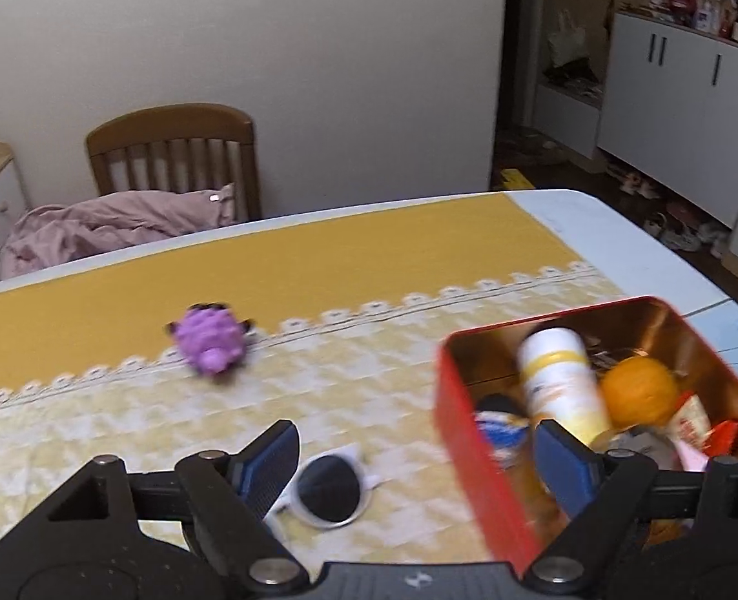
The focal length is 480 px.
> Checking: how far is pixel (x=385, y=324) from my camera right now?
393 mm
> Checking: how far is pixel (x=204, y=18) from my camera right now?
912 mm
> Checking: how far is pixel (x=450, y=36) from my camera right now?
1109 mm
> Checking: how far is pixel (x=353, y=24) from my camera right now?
1025 mm
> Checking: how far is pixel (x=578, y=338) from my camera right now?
302 mm
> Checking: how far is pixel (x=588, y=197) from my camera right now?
587 mm
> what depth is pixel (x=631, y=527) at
67 mm
